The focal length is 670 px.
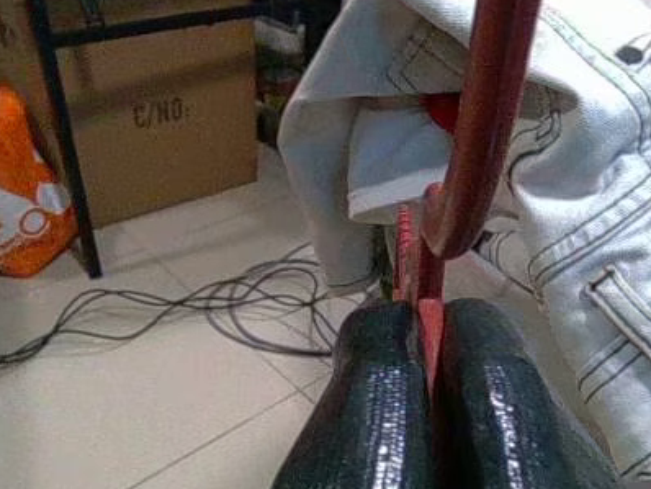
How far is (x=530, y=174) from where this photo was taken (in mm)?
208

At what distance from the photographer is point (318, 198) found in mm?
326

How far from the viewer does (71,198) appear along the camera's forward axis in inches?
50.92

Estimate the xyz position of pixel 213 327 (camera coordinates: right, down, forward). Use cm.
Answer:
(-19.9, 15.1, 120.6)

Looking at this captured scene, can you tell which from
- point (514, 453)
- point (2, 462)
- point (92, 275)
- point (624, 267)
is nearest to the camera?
point (514, 453)

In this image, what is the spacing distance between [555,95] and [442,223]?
141 mm

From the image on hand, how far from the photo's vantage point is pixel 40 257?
1.28m

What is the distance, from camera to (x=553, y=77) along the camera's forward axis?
0.20 m

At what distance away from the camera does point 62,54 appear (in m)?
1.19

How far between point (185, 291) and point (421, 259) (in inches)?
47.87

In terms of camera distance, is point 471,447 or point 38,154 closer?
point 471,447

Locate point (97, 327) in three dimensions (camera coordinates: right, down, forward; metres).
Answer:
(-0.396, 0.147, 1.189)

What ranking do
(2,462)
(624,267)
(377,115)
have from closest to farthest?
1. (624,267)
2. (377,115)
3. (2,462)

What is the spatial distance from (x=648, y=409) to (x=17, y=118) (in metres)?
1.25

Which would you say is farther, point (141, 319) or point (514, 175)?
point (141, 319)

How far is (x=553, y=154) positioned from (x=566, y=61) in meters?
0.03

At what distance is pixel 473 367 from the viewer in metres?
0.07

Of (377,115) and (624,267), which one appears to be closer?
(624,267)

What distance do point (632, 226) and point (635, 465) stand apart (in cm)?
7.6

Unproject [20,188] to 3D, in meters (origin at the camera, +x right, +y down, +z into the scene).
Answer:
(-0.527, -0.095, 1.200)

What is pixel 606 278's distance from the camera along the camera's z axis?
8.03 inches

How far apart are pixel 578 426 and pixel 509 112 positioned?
0.03 meters

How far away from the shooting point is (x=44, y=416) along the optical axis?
1.02 metres
